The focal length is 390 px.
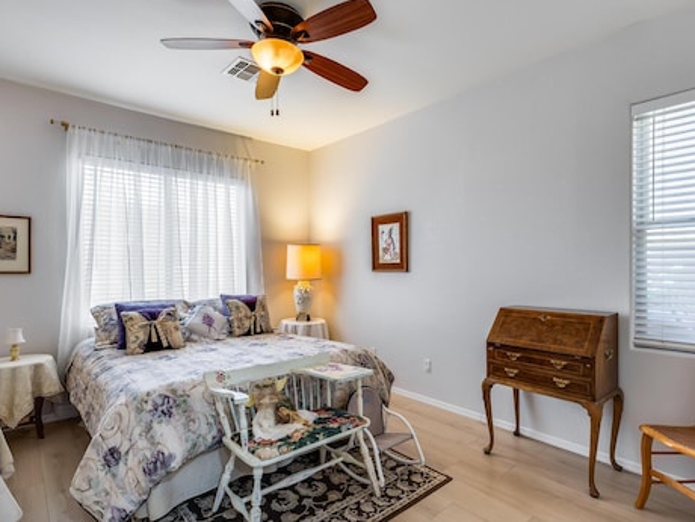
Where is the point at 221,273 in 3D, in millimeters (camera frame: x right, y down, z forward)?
(-1322, 136, 4185)

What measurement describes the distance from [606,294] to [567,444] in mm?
1074

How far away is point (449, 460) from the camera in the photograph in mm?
2512

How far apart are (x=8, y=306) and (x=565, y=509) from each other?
4079mm

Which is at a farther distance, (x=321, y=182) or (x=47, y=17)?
(x=321, y=182)

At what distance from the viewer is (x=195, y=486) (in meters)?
2.11

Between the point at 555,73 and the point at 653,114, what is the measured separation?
0.71 meters

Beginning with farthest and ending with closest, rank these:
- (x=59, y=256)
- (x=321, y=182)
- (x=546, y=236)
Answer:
1. (x=321, y=182)
2. (x=59, y=256)
3. (x=546, y=236)

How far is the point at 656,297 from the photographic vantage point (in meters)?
2.29

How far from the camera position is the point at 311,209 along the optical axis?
16.3 ft

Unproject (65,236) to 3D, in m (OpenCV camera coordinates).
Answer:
(-2.35, -0.19, 3.37)

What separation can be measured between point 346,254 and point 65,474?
9.94ft

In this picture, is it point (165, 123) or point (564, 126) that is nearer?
point (564, 126)

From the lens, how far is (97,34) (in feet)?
8.34

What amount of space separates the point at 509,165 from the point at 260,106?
2.24 metres

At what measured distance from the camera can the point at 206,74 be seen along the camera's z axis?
120 inches

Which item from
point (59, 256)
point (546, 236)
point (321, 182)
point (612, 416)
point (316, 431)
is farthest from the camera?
point (321, 182)

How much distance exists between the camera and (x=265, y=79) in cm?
248

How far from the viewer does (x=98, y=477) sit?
1.82 metres

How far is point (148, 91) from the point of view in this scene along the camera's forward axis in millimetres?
3352

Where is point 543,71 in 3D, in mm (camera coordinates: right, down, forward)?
(1405, -1343, 2814)

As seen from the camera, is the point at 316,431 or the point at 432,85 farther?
the point at 432,85

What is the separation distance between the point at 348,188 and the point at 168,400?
9.94 feet
